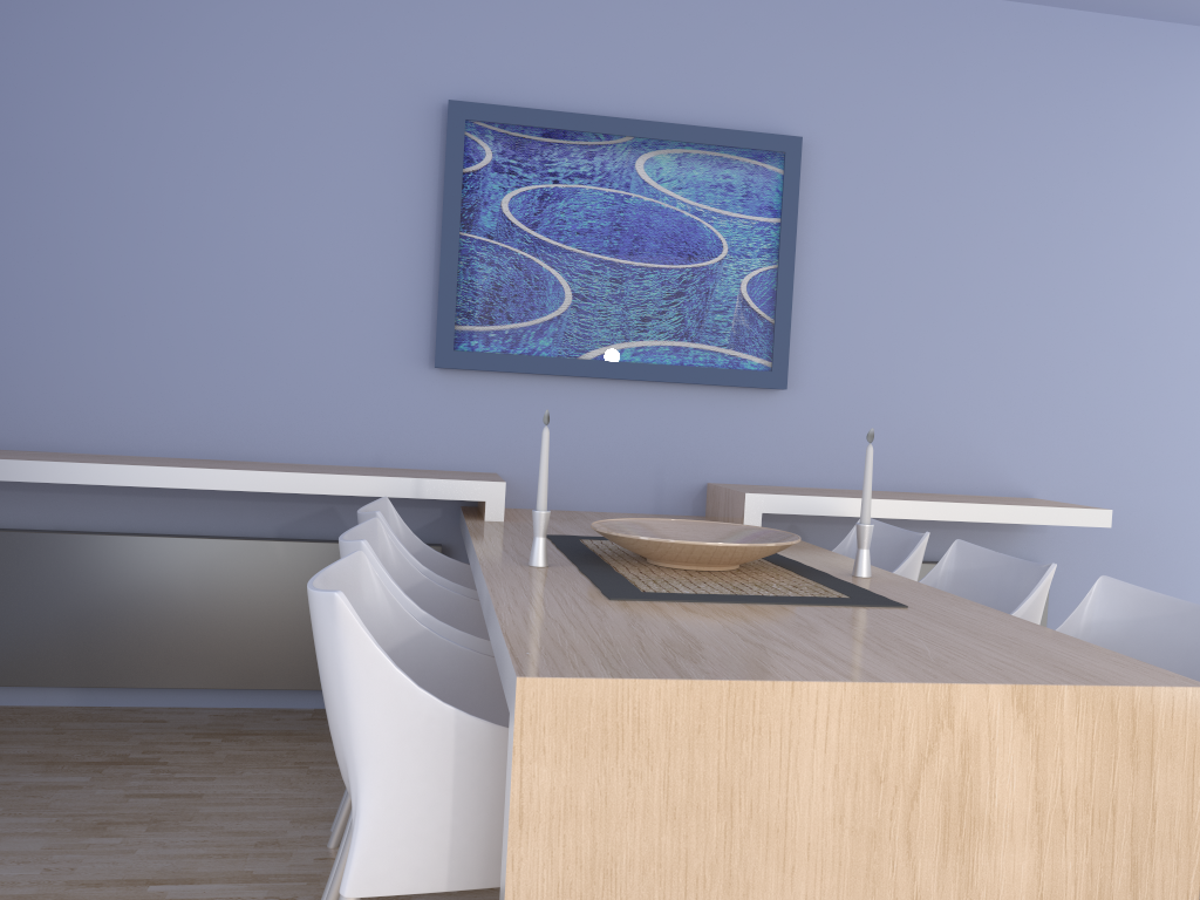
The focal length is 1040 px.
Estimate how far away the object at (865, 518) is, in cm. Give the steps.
Opposite edges: (869, 430), (862, 578)
Physical size: about 34.6 cm
Apparent size = sqrt((869 - 862)^2 + (578 - 430)^2) = 148 px
Distance from the camera = focal length * physical size / apparent size = 1040 * 34.6 / 148 = 243.1 cm
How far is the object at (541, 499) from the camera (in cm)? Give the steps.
Opposite edges: (547, 411), (537, 566)
Physical size: about 34.4 cm
Apparent size = sqrt((547 - 537)^2 + (566 - 411)^2) = 155 px
Distance from the camera = focal length * physical size / apparent size = 1040 * 34.4 / 155 = 230.8 cm
